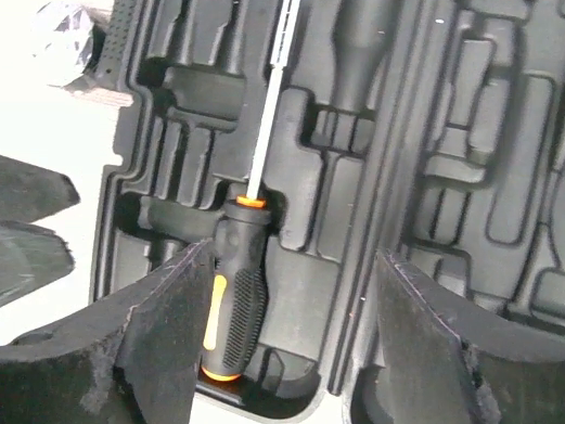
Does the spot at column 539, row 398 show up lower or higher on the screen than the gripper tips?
lower
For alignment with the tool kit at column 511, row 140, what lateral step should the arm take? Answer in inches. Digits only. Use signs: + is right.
3.9
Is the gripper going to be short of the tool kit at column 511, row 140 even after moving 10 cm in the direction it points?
no
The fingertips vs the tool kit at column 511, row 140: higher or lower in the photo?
lower
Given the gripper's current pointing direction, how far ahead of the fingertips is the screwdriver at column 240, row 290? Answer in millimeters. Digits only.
33
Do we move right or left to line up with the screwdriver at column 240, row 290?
left
